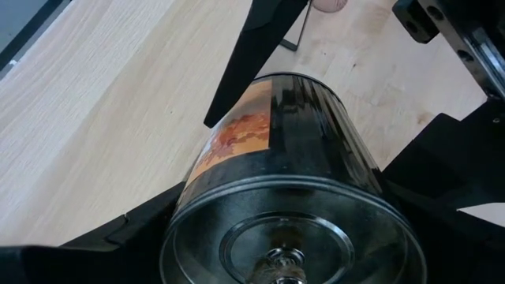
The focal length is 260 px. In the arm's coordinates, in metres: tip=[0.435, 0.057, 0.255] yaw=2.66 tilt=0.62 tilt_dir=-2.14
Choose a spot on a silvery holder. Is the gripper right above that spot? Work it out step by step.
Silvery holder: at (284, 198)
Spot straight below the gripper: (278, 189)
Gap right in the picture: about -0.003 m
Gap up in the picture: about -0.006 m
Picture right, in the arm's axes = (cos(yaw), sin(yaw)) = (cos(2.66), sin(2.66)) = (-0.886, 0.463)
Picture up, in the arm's axes = (-sin(yaw), cos(yaw)) = (-0.463, -0.886)
Move = gap right * picture right + gap up * picture up = -0.003 * (-0.886, 0.463) + (-0.006) * (-0.463, -0.886) = (0.005, 0.004) m
Goal = tip + move = (0.435, 0.057) + (0.005, 0.004) = (0.440, 0.061) m
Length of the move = sqrt(0.005^2 + 0.004^2) = 0.006 m
Lined up (within 0.02 m)? 0.006 < 0.02, so yes
